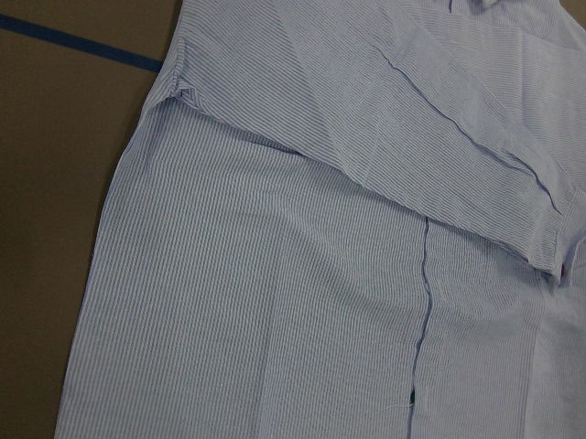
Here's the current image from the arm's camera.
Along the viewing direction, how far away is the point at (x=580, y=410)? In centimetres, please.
Approximately 41.9 cm.
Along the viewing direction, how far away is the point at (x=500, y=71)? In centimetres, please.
Approximately 44.3 cm.
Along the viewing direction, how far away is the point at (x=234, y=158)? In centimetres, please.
Approximately 32.0 cm.
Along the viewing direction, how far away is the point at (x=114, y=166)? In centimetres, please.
Approximately 29.3 cm.
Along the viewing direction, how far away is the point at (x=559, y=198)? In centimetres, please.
Approximately 44.6 cm.
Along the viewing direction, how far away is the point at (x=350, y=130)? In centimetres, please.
Approximately 35.9 cm.
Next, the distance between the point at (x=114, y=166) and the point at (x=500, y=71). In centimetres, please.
I get 38.9 cm.
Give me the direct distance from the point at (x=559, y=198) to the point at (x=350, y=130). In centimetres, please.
That's roughly 25.3 cm.
